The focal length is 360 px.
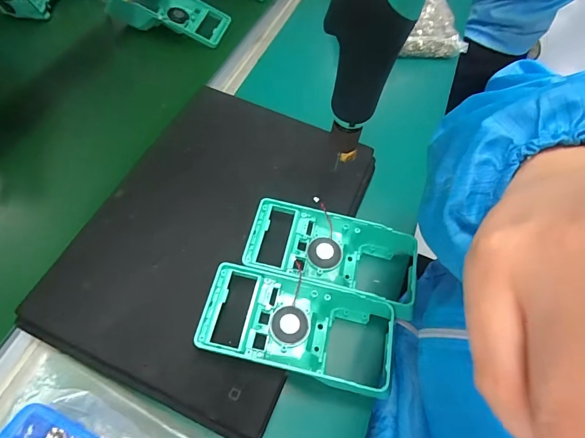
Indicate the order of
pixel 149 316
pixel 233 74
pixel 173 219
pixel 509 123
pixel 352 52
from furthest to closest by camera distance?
pixel 233 74, pixel 173 219, pixel 149 316, pixel 352 52, pixel 509 123

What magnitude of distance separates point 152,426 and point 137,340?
0.07 metres

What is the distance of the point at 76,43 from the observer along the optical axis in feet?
1.88

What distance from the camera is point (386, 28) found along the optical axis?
20.1 centimetres

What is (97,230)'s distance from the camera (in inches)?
14.68

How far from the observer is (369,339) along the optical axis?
378 millimetres

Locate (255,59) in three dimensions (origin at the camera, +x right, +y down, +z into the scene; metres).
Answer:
(-0.059, -0.253, 0.576)

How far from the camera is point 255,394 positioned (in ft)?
1.04

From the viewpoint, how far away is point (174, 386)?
31.3 cm

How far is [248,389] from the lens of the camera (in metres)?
0.32

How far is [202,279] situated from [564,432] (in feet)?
1.06

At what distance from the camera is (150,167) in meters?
0.42

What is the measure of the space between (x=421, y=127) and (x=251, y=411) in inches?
20.37

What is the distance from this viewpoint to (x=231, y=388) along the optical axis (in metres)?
0.31

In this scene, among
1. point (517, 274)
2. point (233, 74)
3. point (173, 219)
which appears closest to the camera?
point (517, 274)

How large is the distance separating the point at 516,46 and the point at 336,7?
106.9cm

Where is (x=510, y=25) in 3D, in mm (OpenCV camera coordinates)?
(570, -508, 954)

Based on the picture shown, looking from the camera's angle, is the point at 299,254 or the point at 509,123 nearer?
the point at 509,123

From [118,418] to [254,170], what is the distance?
0.925 ft

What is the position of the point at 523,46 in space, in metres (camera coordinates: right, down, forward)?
(0.638, -0.478, 1.008)

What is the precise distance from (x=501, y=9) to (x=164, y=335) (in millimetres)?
1084

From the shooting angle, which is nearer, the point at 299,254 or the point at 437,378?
the point at 437,378

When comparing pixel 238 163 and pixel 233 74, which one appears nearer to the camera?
pixel 238 163
